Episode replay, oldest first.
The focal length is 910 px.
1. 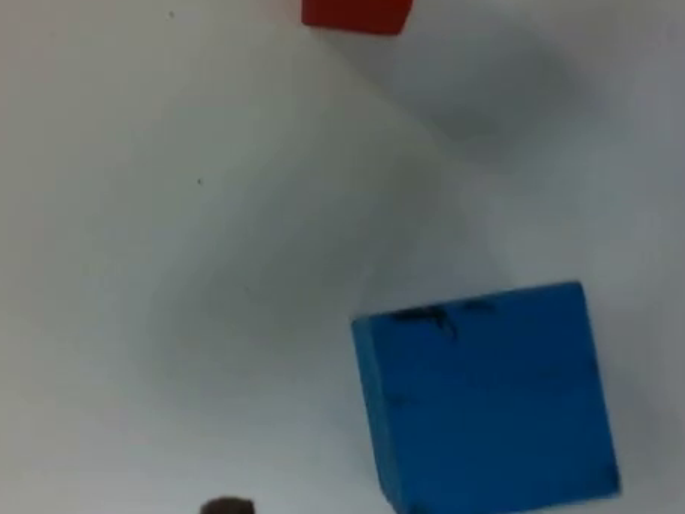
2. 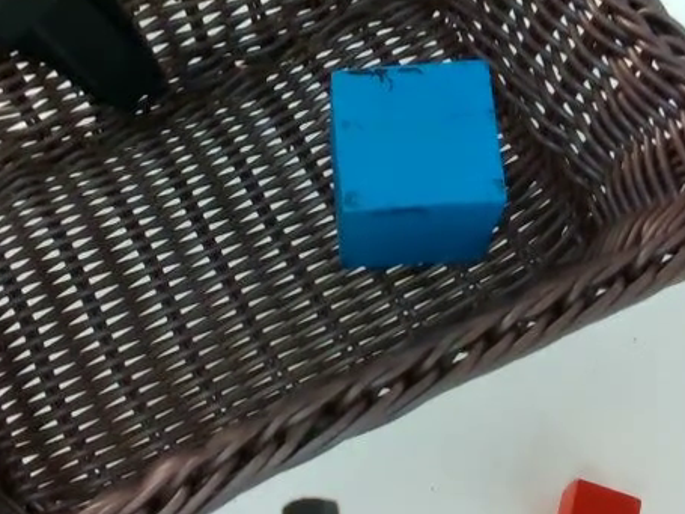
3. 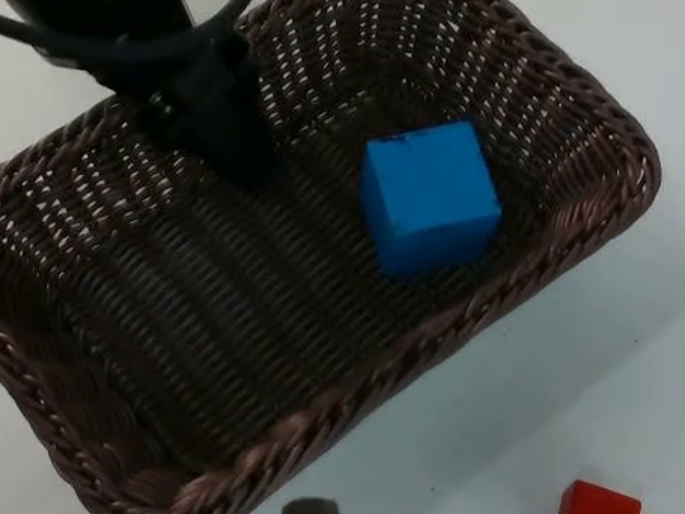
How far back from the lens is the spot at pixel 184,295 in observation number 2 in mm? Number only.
413
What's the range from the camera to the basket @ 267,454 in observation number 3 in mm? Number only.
357
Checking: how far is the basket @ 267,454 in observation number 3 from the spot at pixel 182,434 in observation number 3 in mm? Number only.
74
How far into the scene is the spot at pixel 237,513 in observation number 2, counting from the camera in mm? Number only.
409
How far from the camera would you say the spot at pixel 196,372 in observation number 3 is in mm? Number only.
431
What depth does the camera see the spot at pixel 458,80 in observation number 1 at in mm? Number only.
266
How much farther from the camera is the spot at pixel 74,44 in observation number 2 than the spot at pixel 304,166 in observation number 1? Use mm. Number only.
61
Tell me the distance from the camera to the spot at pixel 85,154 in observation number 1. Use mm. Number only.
254
